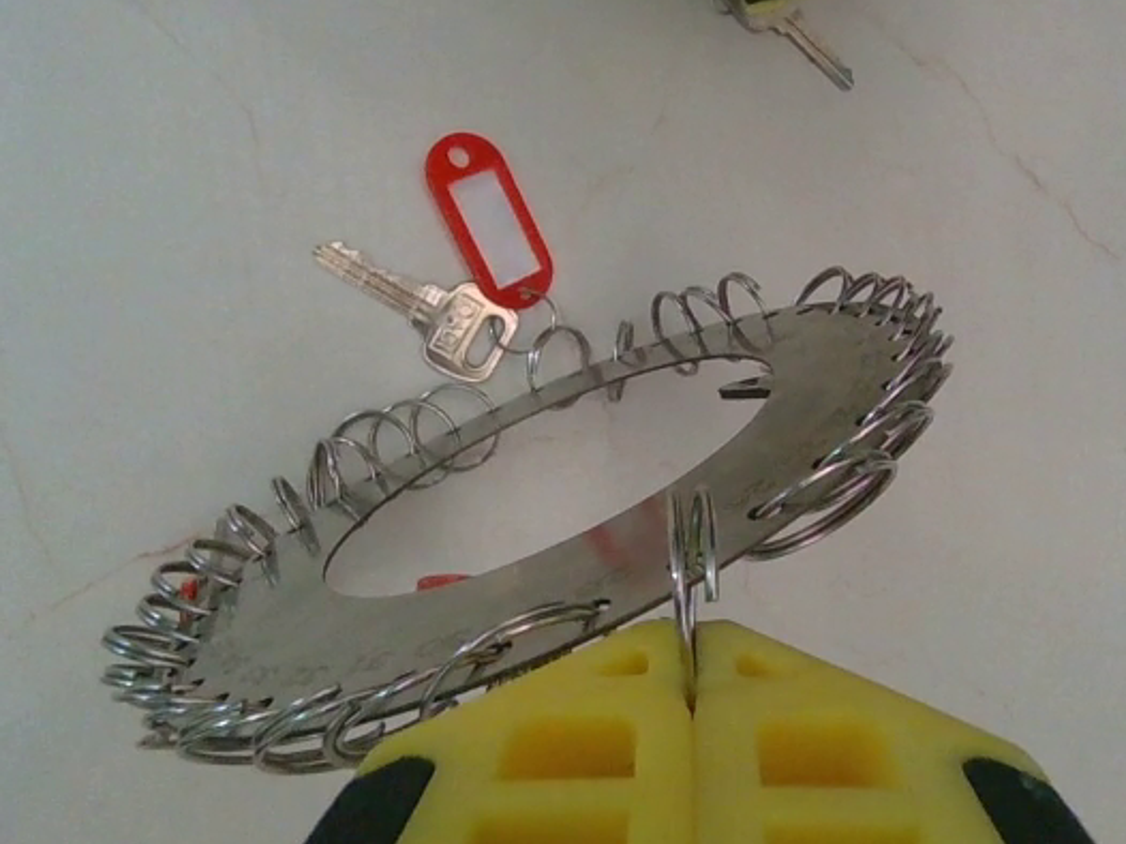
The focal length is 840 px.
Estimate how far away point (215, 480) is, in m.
0.201
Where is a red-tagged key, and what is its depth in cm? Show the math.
Location: (474, 187)
Edge pixels: (447, 136), (531, 305)
Apparent span = sqrt((531 - 447)**2 + (305 - 136)**2) = 189 px
Actual span ~ 4.9 cm
Depth = focal length * actual span / apparent span = 840 * 4.9 / 189 = 21.8 cm
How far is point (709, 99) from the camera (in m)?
0.252
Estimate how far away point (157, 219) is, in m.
0.196
